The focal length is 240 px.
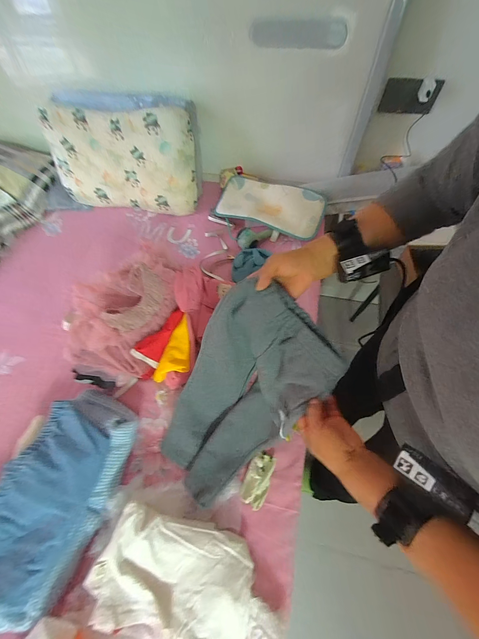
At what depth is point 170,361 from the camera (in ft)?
2.133

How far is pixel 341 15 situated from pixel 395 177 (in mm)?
541

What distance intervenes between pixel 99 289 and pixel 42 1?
4.337 feet

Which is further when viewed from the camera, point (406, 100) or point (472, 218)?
point (406, 100)

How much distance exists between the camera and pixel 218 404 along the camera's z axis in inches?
23.27

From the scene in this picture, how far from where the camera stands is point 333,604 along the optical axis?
3.200 ft

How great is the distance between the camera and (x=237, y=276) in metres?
0.837

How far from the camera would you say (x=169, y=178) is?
92.3 centimetres

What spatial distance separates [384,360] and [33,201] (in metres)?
1.371

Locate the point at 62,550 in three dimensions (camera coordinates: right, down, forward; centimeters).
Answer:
(-35.3, 46.2, 48.8)

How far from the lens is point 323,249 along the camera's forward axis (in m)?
0.364

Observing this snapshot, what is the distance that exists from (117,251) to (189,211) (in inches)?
13.05

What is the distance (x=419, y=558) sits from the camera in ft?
0.785

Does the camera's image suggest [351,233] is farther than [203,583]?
No

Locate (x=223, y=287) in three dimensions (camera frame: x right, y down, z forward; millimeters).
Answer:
(-51, -99, 764)

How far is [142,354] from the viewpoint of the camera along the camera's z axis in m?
0.620

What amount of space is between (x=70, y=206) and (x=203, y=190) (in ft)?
1.966

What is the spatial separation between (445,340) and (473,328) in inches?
0.96

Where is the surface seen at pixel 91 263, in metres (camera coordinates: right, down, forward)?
(-0.577, -0.220, 0.952)

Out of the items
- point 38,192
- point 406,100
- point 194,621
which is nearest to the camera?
point 194,621

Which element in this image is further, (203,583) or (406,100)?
(406,100)

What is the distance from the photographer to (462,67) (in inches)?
30.32

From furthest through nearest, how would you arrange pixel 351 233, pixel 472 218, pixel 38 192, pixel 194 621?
1. pixel 38 192
2. pixel 194 621
3. pixel 351 233
4. pixel 472 218
